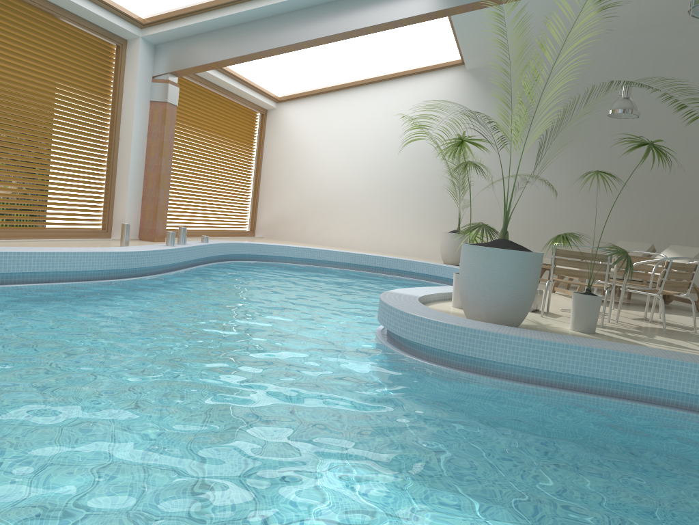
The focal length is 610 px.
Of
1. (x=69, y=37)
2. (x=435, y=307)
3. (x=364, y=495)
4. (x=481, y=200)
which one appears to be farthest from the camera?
(x=481, y=200)

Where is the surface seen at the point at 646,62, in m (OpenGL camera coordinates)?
(5.94, 3.99, -12.10)

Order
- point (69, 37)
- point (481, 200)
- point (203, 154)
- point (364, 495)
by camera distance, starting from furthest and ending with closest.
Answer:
point (481, 200) > point (203, 154) > point (69, 37) > point (364, 495)

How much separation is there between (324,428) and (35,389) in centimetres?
144

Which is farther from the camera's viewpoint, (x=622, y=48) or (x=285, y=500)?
(x=622, y=48)

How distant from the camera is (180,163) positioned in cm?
1143

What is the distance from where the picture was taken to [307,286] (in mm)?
8232

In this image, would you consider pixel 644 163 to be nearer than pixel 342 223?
Yes

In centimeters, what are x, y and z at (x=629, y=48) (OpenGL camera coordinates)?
(562, 429, -1217)

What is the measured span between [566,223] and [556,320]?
24.4ft

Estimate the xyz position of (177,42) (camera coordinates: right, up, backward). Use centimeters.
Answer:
(-266, 338, -933)

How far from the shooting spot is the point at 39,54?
26.1 feet

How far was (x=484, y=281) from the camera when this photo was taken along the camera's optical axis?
4718 mm

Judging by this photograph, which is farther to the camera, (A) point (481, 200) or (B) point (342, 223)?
(B) point (342, 223)

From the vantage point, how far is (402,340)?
4921 mm

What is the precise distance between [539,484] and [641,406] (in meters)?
1.82

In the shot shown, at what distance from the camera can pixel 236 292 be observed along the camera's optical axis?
23.0ft

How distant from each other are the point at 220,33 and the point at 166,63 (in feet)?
3.29

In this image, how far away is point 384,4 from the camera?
27.7ft

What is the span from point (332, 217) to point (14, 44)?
7647 millimetres

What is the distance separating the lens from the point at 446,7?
823 centimetres

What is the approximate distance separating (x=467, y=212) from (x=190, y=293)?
8.02 m

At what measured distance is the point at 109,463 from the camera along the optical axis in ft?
7.51
